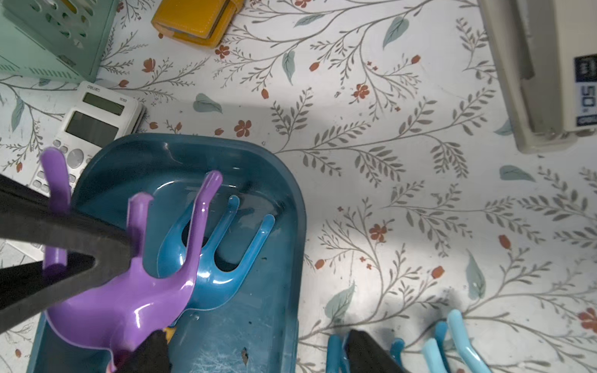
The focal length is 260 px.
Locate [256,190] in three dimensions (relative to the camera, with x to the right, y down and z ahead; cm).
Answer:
(-3.8, 0.4, 21.8)

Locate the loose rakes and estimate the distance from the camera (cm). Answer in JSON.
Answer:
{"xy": [477, 364], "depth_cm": 19.1}

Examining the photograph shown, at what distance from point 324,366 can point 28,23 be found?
363mm

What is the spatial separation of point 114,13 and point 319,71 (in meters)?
0.247

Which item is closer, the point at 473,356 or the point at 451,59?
the point at 473,356

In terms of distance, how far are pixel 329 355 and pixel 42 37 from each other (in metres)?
0.349

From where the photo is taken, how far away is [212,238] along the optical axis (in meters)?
0.199

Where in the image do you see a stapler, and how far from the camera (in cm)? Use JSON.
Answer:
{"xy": [549, 52], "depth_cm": 19.6}

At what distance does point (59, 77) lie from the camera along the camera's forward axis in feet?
0.827

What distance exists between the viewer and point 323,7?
26.1cm

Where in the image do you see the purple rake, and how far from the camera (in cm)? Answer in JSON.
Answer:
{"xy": [128, 310], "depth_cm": 12.1}

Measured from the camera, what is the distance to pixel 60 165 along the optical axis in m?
0.101

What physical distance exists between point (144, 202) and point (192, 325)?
12.9 cm

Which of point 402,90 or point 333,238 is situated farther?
point 402,90

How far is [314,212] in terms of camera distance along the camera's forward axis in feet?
0.721

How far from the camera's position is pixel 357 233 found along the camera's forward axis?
0.216m

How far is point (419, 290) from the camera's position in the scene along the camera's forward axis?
8.15 inches

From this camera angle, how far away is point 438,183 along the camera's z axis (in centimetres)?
22.3

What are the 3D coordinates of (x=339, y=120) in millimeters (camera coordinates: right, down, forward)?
(34, -54, 237)

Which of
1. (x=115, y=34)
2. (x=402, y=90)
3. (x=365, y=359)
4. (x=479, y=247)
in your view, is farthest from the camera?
(x=115, y=34)
